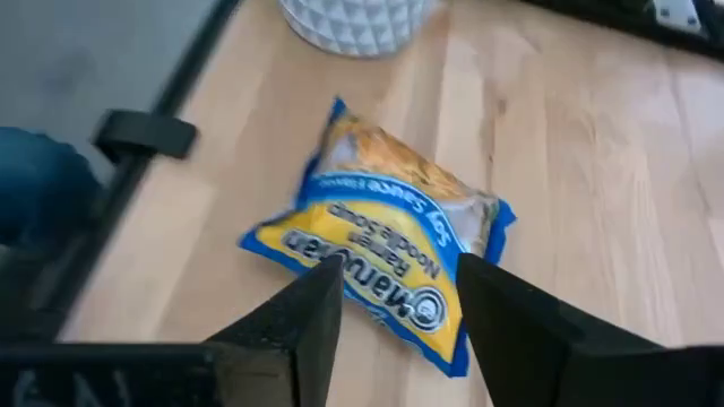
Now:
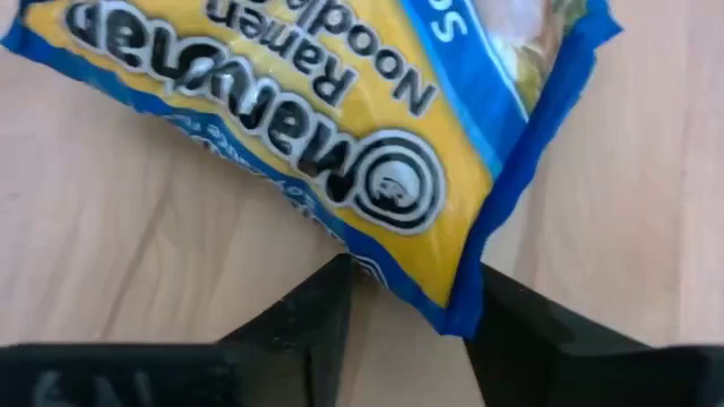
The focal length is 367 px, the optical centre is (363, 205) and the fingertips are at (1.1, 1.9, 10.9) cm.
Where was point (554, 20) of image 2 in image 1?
[486, 224]
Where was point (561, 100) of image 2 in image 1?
[493, 258]
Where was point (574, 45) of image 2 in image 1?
[495, 229]
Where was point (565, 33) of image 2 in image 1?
[491, 224]
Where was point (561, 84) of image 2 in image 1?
[492, 250]
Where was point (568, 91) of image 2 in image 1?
[496, 253]
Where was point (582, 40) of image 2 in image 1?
[498, 225]
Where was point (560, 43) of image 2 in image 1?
[489, 230]
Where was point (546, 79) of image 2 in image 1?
[484, 251]
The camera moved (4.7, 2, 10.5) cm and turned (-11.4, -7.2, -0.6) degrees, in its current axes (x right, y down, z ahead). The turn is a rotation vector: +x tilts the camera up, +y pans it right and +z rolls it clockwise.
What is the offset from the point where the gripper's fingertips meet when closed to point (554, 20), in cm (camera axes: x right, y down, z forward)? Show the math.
Match in image 1: (486, 224)
Lens distortion: small
Without the rotation = (486, 224) rotated by (11.4, 7.2, 0.6) degrees = (542, 151)
Disparity in y = 151 - 20 = 131 px
Pixels from centre = 151 - 205 = -54 px
Depth = (focal length * move down - pixels from centre * move ahead) / disparity = (367 * 2 - (-54) * 10.5) / 131 = (734 - (-567)) / 131 = 1301 / 131 = 9.9 cm
Right of the camera = (x - centre x) * depth / focal length = (554 - 363) * 9.9 / 367 = 5.2 cm
Down from the camera = (y - centre y) * depth / focal length = (20 - 205) * 9.9 / 367 = -5.0 cm
From the fingertips = (right, down, depth) - fingertips = (5.2, -5.0, 9.9) - (1.1, 1.9, 10.9) = (4.1, -6.9, -1.0) cm
If I closed now, would that point be between the fingertips? no
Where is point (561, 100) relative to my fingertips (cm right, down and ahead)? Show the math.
Match in image 1: (493, 258)
Lens distortion: small
Without the rotation = (493, 258) rotated by (11.4, 7.2, 0.6) degrees = (546, 187)
Disparity in y = 187 - 100 = 87 px
Pixels from centre = 187 - 205 = -18 px
Depth = (focal length * move down - pixels from centre * move ahead) / disparity = (367 * 2 - (-18) * 10.5) / 87 = (734 - (-189)) / 87 = 923 / 87 = 10.6 cm
Right of the camera = (x - centre x) * depth / focal length = (561 - 363) * 10.6 / 367 = 5.7 cm
Down from the camera = (y - centre y) * depth / focal length = (100 - 205) * 10.6 / 367 = -3.0 cm
From the fingertips = (right, down, depth) - fingertips = (5.7, -3.0, 10.6) - (1.1, 1.9, 10.9) = (4.6, -4.9, -0.3) cm
If I closed now, would that point be between the fingertips? no
